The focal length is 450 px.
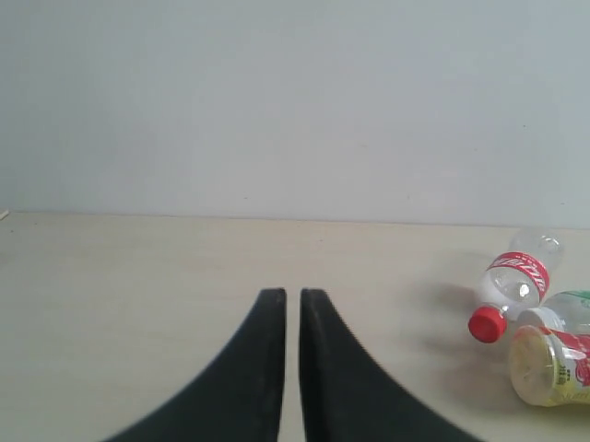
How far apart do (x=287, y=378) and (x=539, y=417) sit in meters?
0.213

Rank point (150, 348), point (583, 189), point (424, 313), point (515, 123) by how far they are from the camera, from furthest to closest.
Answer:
point (583, 189)
point (515, 123)
point (424, 313)
point (150, 348)

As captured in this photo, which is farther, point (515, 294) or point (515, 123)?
point (515, 123)

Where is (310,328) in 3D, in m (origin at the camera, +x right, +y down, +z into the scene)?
(0.003, 0.026, 0.094)

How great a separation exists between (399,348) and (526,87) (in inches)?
15.56

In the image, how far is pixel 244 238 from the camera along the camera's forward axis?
648 mm

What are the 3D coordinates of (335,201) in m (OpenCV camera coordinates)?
(0.064, 0.001, 0.693)

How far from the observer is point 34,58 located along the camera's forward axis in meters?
0.584

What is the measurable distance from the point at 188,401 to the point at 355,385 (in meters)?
0.026

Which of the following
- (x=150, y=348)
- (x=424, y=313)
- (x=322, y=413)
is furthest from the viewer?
(x=424, y=313)

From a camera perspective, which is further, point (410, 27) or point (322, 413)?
point (410, 27)

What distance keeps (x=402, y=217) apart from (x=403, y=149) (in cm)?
11.6

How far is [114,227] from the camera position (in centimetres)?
66.3

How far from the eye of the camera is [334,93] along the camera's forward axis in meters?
0.610

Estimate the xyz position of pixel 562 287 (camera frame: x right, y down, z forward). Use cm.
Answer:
(33.1, 10.7, 56.4)

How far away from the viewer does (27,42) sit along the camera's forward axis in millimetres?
575

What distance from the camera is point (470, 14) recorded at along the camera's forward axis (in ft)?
1.849

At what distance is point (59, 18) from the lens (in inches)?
22.09

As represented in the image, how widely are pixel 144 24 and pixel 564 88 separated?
55.2 cm

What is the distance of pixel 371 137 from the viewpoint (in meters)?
0.642

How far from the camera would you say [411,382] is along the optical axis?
0.410 meters

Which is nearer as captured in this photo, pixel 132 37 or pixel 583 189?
pixel 132 37

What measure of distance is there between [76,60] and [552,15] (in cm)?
60.0
